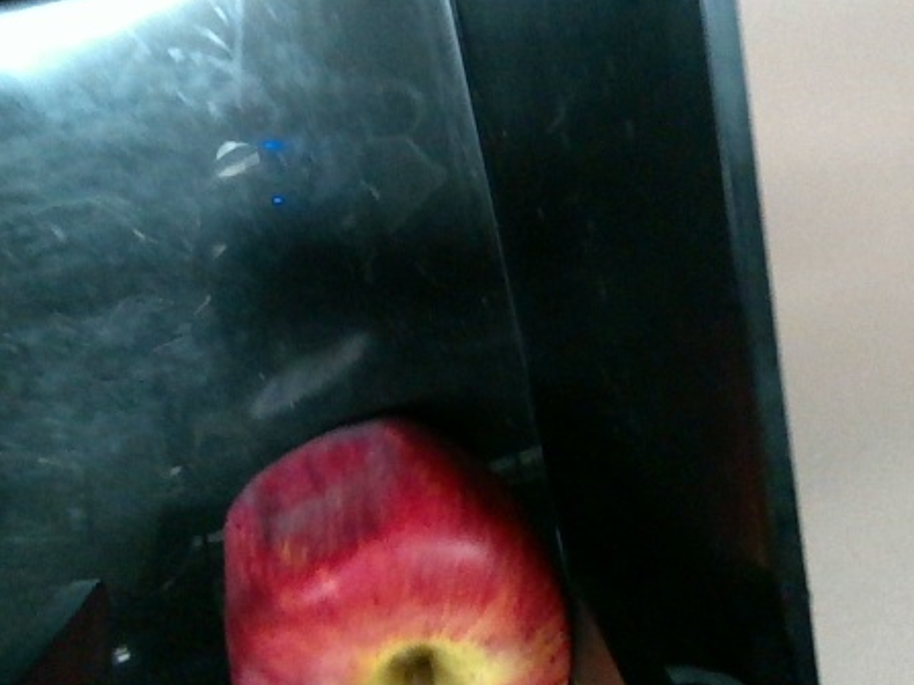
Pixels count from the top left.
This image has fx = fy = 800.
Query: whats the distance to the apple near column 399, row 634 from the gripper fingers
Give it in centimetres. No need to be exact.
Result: 3 cm
